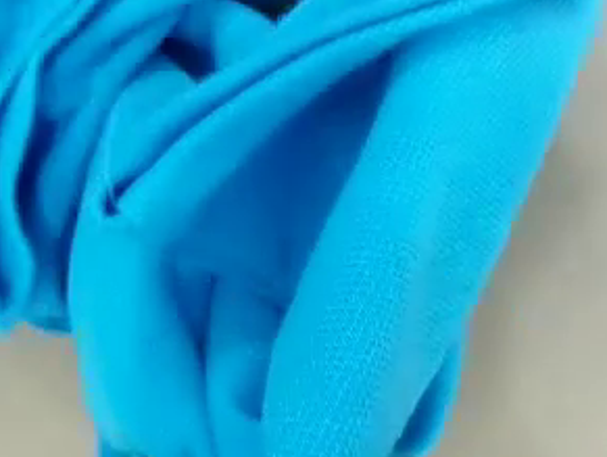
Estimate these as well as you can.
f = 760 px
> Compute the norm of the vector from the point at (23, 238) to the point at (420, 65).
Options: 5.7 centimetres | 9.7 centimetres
9.7 centimetres
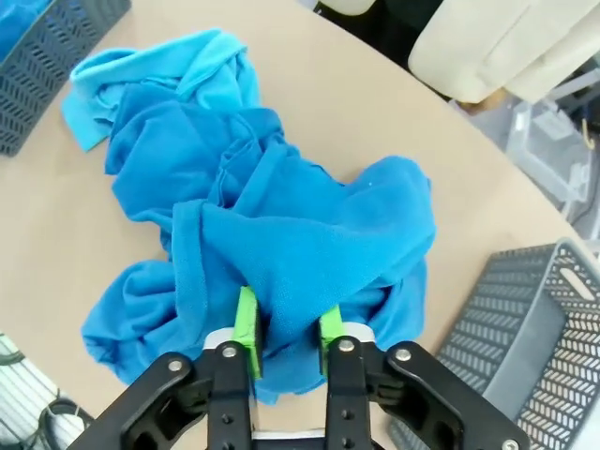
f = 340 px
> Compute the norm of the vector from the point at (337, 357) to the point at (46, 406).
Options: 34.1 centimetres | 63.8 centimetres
63.8 centimetres
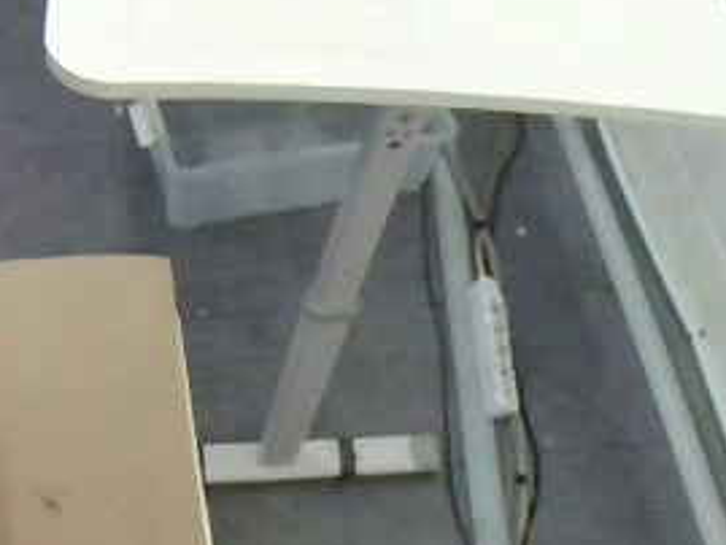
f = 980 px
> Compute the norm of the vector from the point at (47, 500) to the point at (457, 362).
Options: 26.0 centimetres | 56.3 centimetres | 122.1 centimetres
122.1 centimetres
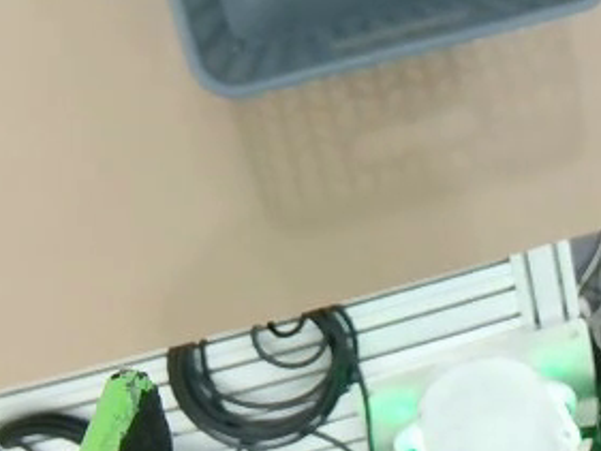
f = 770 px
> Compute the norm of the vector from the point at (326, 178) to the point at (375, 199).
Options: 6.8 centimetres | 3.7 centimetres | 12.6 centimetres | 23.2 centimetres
3.7 centimetres
